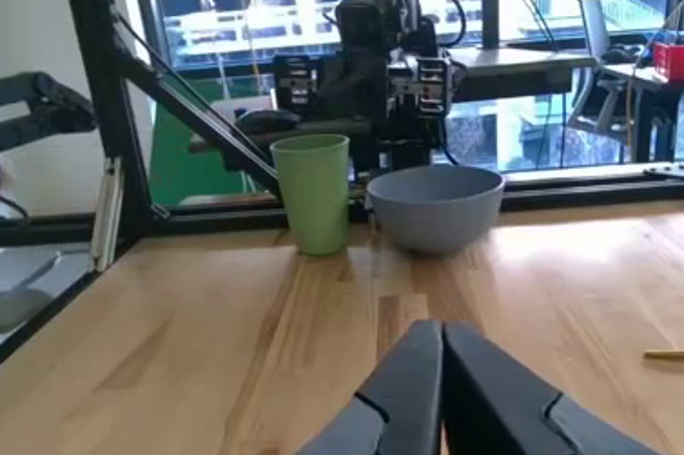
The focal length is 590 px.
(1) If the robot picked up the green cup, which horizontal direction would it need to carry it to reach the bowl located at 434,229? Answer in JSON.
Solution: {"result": "right"}
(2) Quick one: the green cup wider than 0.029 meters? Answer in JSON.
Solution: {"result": true}
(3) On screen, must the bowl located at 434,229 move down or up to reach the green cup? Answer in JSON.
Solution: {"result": "up"}
